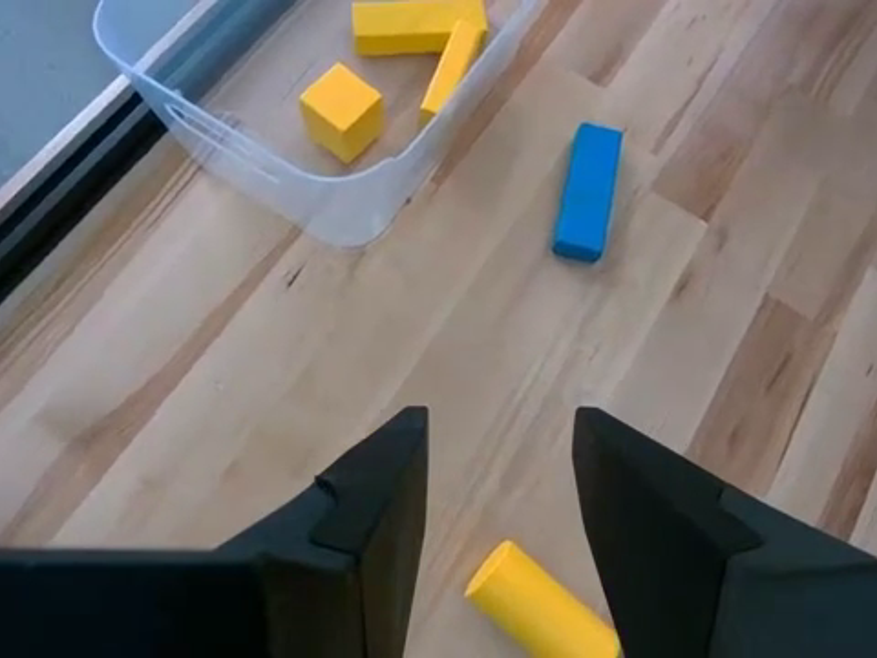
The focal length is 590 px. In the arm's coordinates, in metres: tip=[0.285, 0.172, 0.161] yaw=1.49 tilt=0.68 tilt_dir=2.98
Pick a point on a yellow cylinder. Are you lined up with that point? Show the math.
Yellow cylinder: at (516, 593)
Going straight down, the gripper lands at: (456, 498)
Error right in the image: about 0.022 m
Error up in the image: about -0.039 m
Image right, in the arm's axes = (cos(yaw), sin(yaw)) = (cos(1.49), sin(1.49)) = (0.081, 0.997)
Image up, in the arm's axes = (-sin(yaw), cos(yaw)) = (-0.997, 0.081)
Move = error right * image right + error up * image up = 0.022 * (0.081, 0.997) + (-0.039) * (-0.997, 0.081) = (0.041, 0.019) m
Target = tip + move = (0.285, 0.172) + (0.041, 0.019) = (0.326, 0.191) m
Distance to move = sqrt(0.041^2 + 0.019^2) = 0.045 m
Lined up (within 0.02 m)? 0.045 >= 0.02, so no
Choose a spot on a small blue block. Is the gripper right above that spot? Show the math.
Small blue block: at (589, 189)
Going straight down, the gripper lands at: (456, 498)
Error right in the image: about 0.069 m
Error up in the image: about 0.155 m
Image right, in the arm's axes = (cos(yaw), sin(yaw)) = (cos(1.49), sin(1.49)) = (0.081, 0.997)
Image up, in the arm's axes = (-sin(yaw), cos(yaw)) = (-0.997, 0.081)
Move = error right * image right + error up * image up = 0.069 * (0.081, 0.997) + 0.155 * (-0.997, 0.081) = (-0.149, 0.081) m
Target = tip + move = (0.285, 0.172) + (-0.149, 0.081) = (0.136, 0.253) m
Distance to move = sqrt((-0.149)^2 + 0.081^2) = 0.170 m
Lined up (within 0.02 m)? 0.170 >= 0.02, so no
